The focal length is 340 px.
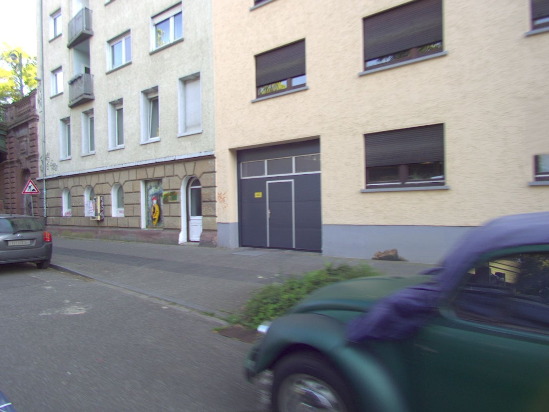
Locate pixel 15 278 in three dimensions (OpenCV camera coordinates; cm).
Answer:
(-596, 161, 744)

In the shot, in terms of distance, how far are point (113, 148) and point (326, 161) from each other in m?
9.63

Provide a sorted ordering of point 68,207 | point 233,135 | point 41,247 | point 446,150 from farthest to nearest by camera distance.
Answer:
point 68,207
point 233,135
point 41,247
point 446,150

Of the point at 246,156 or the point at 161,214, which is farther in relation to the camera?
the point at 161,214

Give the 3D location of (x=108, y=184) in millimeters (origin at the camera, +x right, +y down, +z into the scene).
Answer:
(-7107, -880, 14201)

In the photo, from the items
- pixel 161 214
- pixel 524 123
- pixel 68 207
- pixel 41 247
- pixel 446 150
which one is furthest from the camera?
pixel 68 207

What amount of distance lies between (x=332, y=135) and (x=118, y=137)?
10.1 m

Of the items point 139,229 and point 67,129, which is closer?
point 139,229

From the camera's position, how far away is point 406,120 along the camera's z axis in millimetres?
7879

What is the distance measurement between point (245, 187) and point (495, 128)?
6617mm

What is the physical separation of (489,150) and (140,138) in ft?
36.9

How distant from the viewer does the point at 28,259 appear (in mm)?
8035

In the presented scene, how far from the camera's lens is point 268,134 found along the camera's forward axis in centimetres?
982

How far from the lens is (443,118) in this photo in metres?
7.48

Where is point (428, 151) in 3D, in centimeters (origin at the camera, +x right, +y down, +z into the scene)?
(333, -116, 775)

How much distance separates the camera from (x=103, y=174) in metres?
14.5

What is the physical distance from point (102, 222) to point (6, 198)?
36.3 ft

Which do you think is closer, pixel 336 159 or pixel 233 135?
pixel 336 159

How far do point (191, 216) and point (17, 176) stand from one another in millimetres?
15060

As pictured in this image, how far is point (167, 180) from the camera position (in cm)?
1214

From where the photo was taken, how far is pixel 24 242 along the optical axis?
805cm

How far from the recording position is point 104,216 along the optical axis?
14.3 meters

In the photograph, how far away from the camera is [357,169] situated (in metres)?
8.48
